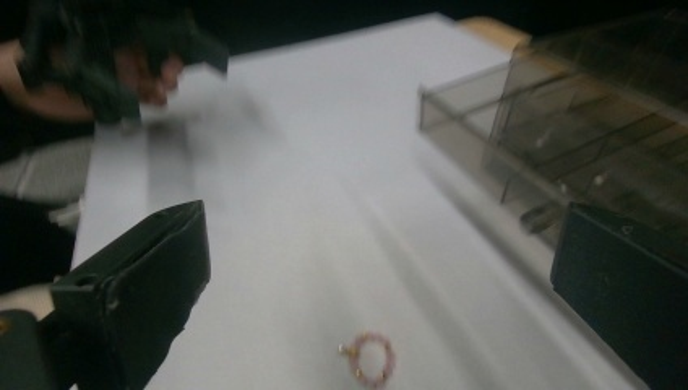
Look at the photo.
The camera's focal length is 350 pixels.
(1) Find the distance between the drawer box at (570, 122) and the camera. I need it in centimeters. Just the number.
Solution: 21.2
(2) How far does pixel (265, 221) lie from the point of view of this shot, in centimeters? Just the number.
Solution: 27.3
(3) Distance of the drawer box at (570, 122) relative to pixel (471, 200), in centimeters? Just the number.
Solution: 8.8
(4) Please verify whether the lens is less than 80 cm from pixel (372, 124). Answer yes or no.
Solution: Yes
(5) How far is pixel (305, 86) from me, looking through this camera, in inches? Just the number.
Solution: 16.8
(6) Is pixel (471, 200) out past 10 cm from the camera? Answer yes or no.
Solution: Yes
